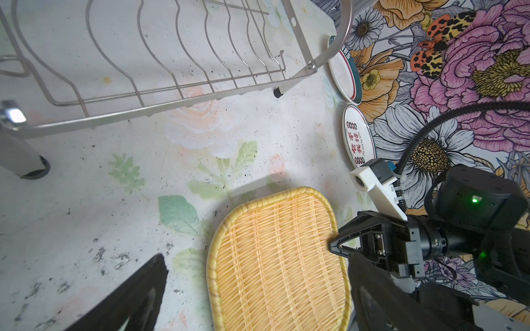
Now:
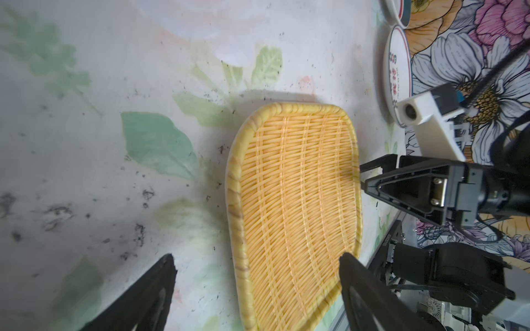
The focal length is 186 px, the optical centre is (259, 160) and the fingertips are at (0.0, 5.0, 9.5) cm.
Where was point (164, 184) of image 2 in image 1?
[179, 238]
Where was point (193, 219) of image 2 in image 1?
[196, 262]
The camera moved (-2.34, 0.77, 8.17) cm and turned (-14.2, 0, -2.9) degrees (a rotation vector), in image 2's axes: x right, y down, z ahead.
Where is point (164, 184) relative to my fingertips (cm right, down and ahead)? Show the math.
In image 1: (179, 238)
Lens distortion: small
Corrected for the turn = (179, 238) rotated by (14.2, 0, 2.9) degrees = (182, 184)
Disparity in x = 182 - 164 = 18 px
Pixels from centre = 182 - 259 = -77 px
Depth = (focal length * move right - pixels from centre * move ahead) / disparity = (186 * (-2.34) - (-77) * 8.17) / 18 = (-435.24 - (-629.09)) / 18 = 193.85 / 18 = 10.8 cm
Right of the camera = (x - centre x) * depth / focal length = (164 - 259) * 10.8 / 186 = -5.5 cm
Down from the camera = (y - centre y) * depth / focal length = (184 - 160) * 10.8 / 186 = 1.4 cm
From the fingertips = (right, down, depth) - fingertips = (-5.5, 1.4, 10.8) - (0.0, 5.0, 9.5) = (-5.5, -3.6, 1.3) cm
Between the fingers? no
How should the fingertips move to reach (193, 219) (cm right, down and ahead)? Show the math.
In image 1: (196, 262)
Lens distortion: small, but non-square pixels can throw off triangulation
Estimated depth: about 12.7 cm
Right of the camera: about -4.5 cm
Down from the camera: about 3.8 cm
From the fingertips = (right, down, depth) - fingertips = (-4.5, 3.8, 12.7) - (0.0, 5.0, 9.5) = (-4.5, -1.2, 3.2) cm
Between the fingers? no
